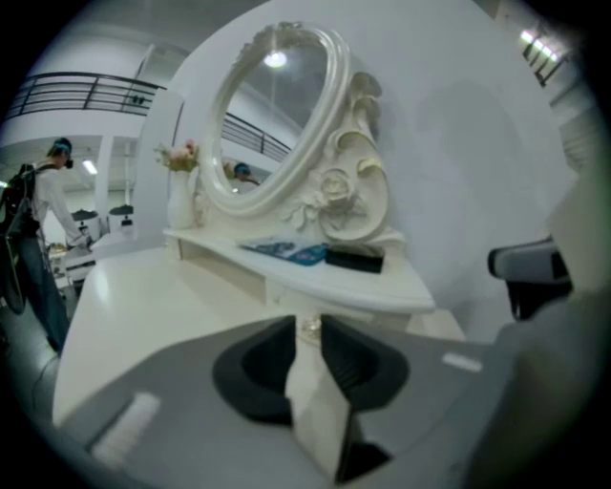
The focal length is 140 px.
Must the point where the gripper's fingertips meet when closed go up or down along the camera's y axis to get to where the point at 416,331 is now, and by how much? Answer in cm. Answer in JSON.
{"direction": "down", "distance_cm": 7.3}

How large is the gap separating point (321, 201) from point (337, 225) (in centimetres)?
5.0

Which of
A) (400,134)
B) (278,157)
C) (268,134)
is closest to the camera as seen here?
(400,134)

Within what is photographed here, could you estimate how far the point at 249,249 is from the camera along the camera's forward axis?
204 mm

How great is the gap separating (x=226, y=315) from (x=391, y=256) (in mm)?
265

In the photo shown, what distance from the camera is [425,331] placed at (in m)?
0.156

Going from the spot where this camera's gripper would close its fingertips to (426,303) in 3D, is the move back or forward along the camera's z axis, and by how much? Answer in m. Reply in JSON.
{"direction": "back", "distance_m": 0.022}

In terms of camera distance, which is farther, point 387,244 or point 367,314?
point 387,244

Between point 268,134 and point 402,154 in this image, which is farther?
point 268,134

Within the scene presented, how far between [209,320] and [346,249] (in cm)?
21.0

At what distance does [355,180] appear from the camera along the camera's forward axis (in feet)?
0.694

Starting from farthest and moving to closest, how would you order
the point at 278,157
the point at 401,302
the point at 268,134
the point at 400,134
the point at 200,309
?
the point at 278,157 → the point at 268,134 → the point at 400,134 → the point at 200,309 → the point at 401,302

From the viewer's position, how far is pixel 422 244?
22.5 cm

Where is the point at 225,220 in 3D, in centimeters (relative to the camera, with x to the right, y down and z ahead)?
(-23.4, -7.2, 38.5)

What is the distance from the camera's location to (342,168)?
0.713 ft

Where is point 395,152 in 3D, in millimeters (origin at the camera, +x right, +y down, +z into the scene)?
(171, -177, 221)

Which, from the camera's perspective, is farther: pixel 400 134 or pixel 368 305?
pixel 400 134

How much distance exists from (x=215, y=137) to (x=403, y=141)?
598 mm

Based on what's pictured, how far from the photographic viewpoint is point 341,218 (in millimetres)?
232

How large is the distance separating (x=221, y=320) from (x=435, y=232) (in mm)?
383

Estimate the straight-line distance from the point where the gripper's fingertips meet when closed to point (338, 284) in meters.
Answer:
0.030

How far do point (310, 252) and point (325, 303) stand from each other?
0.083m

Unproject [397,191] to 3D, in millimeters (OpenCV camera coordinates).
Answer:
(171, -100, 233)

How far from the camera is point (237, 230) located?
0.369 metres

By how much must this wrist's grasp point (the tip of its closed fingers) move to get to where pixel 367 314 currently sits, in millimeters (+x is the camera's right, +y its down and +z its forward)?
(41, 3, -5)

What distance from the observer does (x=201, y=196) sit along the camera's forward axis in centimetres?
43.4

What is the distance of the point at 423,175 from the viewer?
0.678ft
